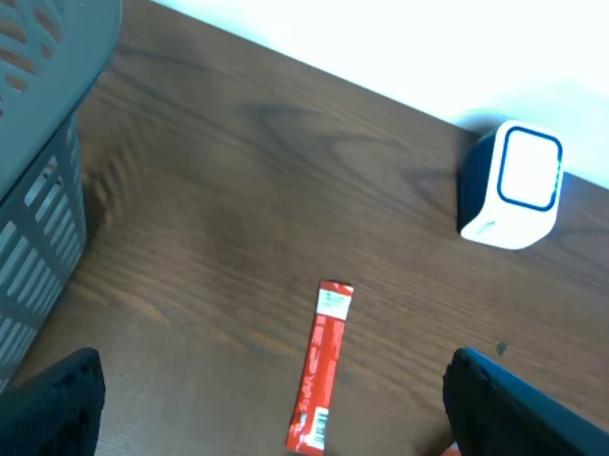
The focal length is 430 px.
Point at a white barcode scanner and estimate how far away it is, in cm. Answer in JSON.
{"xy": [512, 171], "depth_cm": 45.4}
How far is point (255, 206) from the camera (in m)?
0.451
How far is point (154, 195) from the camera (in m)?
0.429
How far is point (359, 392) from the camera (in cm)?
40.7
